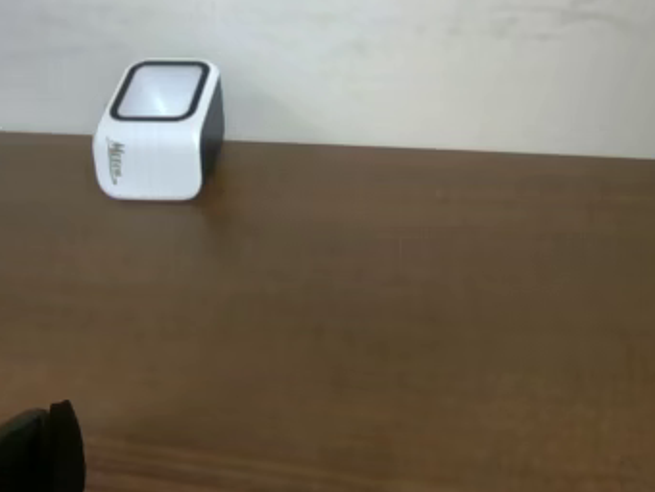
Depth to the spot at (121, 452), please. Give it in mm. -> 315 mm
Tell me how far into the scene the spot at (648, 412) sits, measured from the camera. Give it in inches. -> 12.5 in
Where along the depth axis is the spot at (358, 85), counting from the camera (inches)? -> 23.7 in
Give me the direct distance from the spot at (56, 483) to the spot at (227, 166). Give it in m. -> 0.520 m
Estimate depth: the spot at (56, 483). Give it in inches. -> 3.8 in
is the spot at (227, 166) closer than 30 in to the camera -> yes
